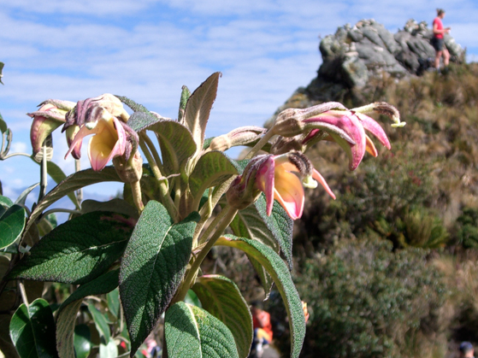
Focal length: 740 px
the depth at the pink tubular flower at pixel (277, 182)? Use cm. 44.4 centimetres.
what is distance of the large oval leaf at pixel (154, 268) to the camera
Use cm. 44.6 centimetres.
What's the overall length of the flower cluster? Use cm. 21.8 centimetres.
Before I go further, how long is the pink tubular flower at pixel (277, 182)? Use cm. 5.6 centimetres.
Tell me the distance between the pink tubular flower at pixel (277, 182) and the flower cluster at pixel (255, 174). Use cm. 1.7 centimetres.
